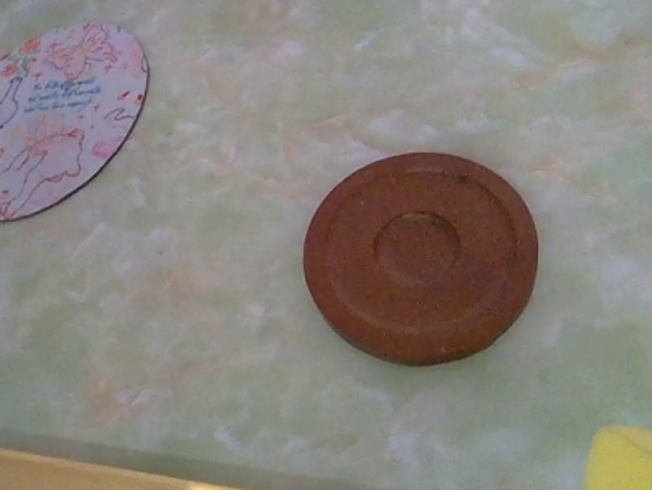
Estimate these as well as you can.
If an object at the centre and the pink-rabbit coaster located at <53, 110> were listed from left to right, would the pink-rabbit coaster located at <53, 110> be listed after or before the centre object? -> before
From the camera's own point of view, is the pink-rabbit coaster located at <53, 110> toward its right or left? -> left
